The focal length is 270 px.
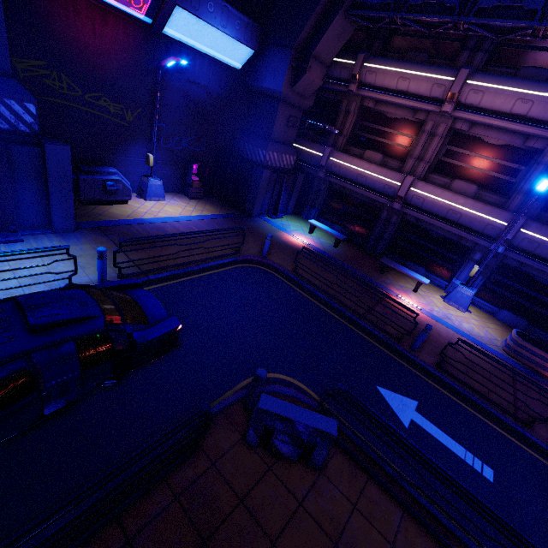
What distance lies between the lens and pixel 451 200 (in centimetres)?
1307

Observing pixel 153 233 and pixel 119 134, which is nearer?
pixel 153 233

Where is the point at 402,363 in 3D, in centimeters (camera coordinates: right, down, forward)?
(413, 287, 877)

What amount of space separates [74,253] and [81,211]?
337 cm

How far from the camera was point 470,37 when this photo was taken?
12172 mm

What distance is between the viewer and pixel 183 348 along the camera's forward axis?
22.3 feet

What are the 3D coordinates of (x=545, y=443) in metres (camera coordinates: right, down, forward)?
(7.19, 4.51, 7.27)

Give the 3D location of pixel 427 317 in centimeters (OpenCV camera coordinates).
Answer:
(653, 184, 1165)

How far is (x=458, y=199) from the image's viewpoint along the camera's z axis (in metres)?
12.9

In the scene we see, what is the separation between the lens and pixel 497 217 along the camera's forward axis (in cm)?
1214

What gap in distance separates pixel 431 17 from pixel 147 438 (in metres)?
15.9

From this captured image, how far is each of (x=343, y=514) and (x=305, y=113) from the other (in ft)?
65.7

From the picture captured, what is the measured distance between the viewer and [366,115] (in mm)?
15844

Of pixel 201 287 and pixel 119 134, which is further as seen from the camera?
pixel 119 134

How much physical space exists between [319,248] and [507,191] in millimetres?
8955

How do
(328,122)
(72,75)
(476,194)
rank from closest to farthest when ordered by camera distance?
1. (72,75)
2. (476,194)
3. (328,122)

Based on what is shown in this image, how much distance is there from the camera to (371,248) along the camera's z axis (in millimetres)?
16766

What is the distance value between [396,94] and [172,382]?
16359 mm

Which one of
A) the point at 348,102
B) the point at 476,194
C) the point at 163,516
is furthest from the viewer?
the point at 348,102

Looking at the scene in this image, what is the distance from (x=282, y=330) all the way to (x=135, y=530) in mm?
5498

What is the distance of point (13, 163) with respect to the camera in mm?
7582

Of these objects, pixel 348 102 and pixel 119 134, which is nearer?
pixel 119 134

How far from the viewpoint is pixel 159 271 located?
8.93 meters
